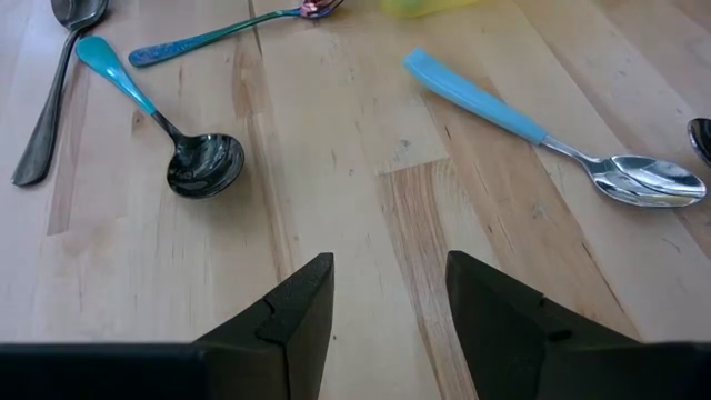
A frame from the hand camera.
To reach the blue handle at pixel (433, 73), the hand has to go right.
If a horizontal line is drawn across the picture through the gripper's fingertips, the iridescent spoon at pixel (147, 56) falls above it.
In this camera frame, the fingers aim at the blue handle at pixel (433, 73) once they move up.
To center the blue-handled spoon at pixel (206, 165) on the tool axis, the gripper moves 0.088m to the left and 0.011m up.
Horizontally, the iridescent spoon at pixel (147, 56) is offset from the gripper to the left.
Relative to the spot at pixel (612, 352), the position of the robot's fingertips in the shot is higher.
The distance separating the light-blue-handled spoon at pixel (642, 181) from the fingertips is 0.132m.
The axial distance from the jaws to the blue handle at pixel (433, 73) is 0.118m.
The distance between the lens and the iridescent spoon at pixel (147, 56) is 0.246m.
